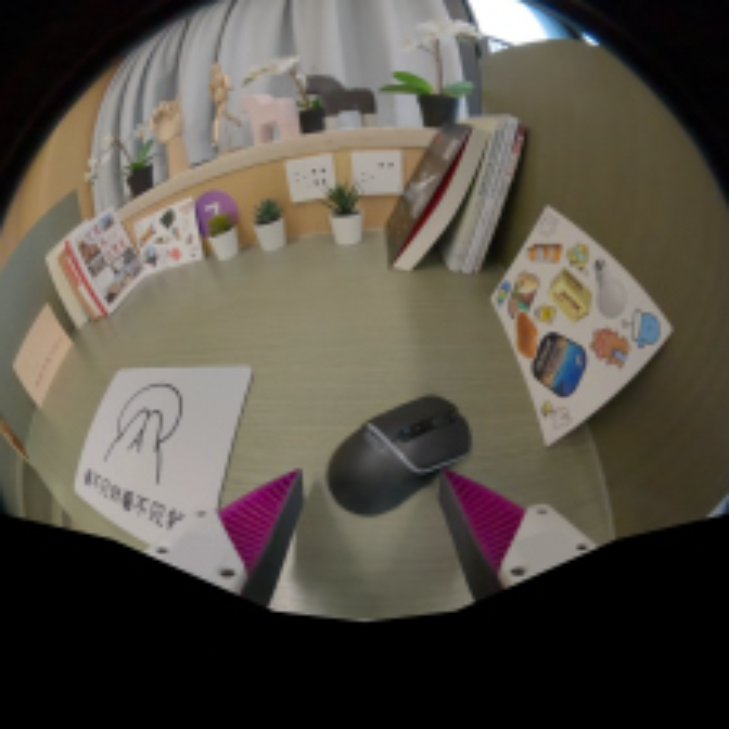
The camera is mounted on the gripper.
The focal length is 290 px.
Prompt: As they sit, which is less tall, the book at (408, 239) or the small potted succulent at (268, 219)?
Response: The small potted succulent

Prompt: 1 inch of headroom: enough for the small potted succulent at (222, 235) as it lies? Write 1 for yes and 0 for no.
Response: 0

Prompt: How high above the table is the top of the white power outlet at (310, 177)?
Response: Roughly 6.0 inches

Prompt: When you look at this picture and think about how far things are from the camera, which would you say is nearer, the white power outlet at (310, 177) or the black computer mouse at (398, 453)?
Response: The black computer mouse

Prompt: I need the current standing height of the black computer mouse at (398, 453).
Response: Roughly 1.5 inches

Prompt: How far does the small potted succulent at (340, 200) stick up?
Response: Roughly 3.9 inches

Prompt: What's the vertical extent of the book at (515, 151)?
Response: Roughly 8.0 inches

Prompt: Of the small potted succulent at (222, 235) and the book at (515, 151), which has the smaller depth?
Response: The book

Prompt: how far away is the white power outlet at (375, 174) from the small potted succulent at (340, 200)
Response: Roughly 3.3 inches

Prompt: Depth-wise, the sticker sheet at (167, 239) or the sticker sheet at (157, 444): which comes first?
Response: The sticker sheet at (157, 444)

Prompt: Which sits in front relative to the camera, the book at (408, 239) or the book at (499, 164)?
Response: The book at (499, 164)

